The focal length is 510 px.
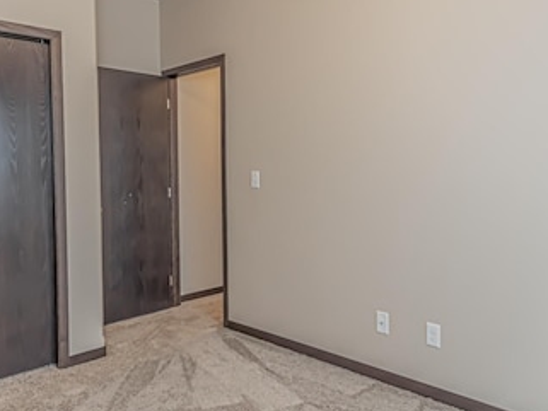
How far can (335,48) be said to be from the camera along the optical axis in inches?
120

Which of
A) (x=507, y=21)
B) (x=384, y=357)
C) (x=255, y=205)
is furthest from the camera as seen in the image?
(x=255, y=205)

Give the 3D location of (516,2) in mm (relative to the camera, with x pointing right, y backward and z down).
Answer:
(1085, -2290, -912)

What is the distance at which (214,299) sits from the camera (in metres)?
4.76

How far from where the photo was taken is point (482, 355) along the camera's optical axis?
8.30ft

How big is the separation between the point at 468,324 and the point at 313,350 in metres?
1.09

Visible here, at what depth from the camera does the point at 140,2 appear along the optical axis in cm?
423

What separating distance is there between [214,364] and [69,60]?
2.10m

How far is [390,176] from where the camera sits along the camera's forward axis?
9.28 feet

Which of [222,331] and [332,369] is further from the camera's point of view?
[222,331]

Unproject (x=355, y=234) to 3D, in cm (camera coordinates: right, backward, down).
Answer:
(48, -304, 17)

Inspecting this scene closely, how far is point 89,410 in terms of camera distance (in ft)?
8.57

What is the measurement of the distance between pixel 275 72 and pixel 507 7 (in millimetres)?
1510

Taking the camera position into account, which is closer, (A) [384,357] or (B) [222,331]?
(A) [384,357]

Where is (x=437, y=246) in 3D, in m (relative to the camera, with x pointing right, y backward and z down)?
(0.84, -2.66, 0.21)

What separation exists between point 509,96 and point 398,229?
0.88 metres

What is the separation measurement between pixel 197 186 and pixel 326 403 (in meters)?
2.48

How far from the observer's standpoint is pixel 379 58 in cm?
283

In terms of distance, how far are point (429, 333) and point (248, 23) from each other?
92.1 inches

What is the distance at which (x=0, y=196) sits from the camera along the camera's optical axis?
9.64ft

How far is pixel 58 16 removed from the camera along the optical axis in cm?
309

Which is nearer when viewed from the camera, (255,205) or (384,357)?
(384,357)

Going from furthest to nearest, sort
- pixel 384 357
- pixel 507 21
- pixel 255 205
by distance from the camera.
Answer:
pixel 255 205, pixel 384 357, pixel 507 21
